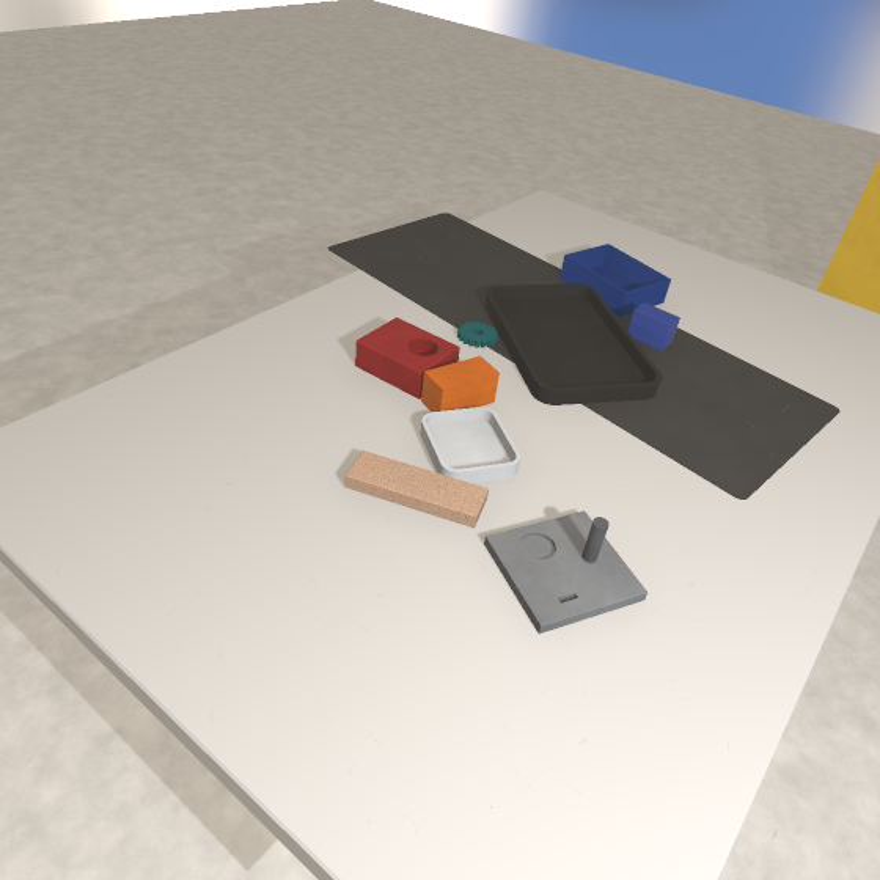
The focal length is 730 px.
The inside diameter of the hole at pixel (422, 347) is 1.4 in.
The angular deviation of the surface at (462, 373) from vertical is 90 deg.
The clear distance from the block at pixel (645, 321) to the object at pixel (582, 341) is 0.5 in.
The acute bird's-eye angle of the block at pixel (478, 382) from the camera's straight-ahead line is 52 deg.
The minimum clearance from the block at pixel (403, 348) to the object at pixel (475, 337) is 2.2 in.
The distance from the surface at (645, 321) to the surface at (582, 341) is 3.4 in.
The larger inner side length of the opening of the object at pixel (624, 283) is 4.7 in.
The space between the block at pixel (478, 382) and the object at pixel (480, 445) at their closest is 0.3 in.
